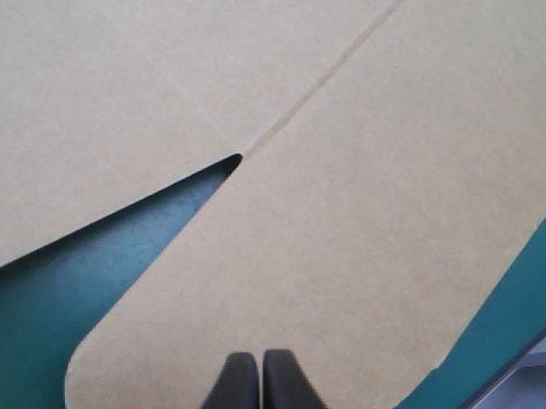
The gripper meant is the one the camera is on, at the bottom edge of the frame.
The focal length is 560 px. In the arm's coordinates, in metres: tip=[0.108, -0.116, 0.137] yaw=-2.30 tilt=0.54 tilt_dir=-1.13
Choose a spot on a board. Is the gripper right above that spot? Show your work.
Board: pixel (351, 228)
Spot straight below the gripper: (211, 367)
Error right in the picture ≈ 0.053 m
Error up in the picture ≈ 0.049 m
Picture right, in the arm's axes = (cos(yaw), sin(yaw)) = (cos(-2.30), sin(-2.30)) = (-0.666, -0.746)
Picture up, in the arm's axes = (-sin(yaw), cos(yaw)) = (0.746, -0.666)
Move = error right × picture right + error up × picture up = 0.053 × (-0.666, -0.746) + 0.049 × (0.746, -0.666) = (0.001, -0.072) m
Target = tip + move = (0.108, -0.116) + (0.001, -0.072) = (0.109, -0.188) m
Distance to move = √(0.001² + (-0.072)²) = 0.072 m
Lined up (within 0.02 m)? 0.072 ≥ 0.02, so no
